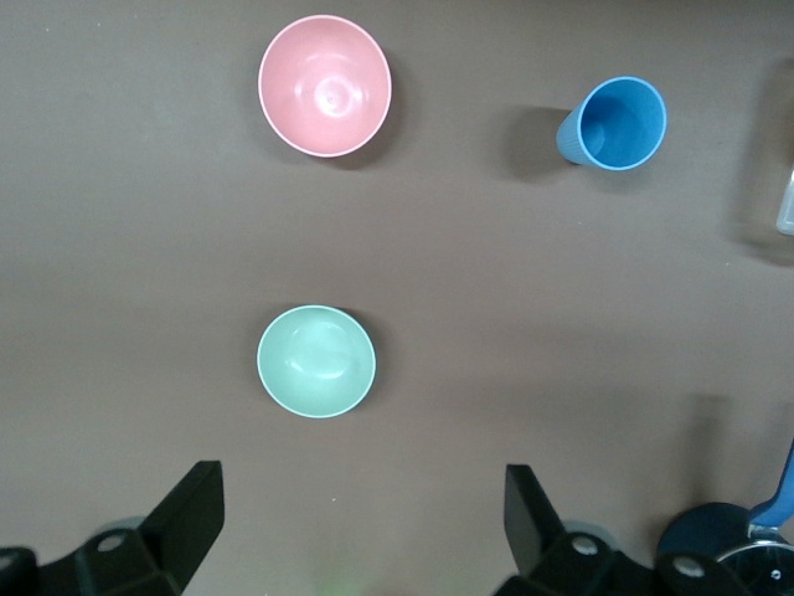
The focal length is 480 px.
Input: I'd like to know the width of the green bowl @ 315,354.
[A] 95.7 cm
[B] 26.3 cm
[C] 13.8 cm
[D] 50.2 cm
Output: [C]
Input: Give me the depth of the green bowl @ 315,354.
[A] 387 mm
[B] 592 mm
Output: [B]
